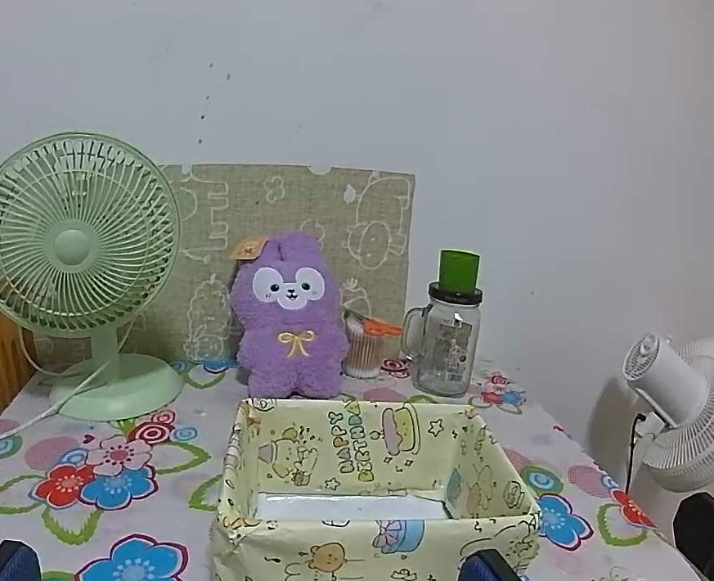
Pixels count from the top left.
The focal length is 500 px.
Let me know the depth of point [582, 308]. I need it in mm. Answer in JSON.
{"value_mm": 843}
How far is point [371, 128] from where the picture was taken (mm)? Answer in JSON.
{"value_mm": 689}
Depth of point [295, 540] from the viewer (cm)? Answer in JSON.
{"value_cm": 23.5}
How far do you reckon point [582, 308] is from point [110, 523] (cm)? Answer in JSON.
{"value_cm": 80.5}
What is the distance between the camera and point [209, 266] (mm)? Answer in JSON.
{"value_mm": 678}
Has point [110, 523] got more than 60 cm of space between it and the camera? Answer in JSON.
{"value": false}
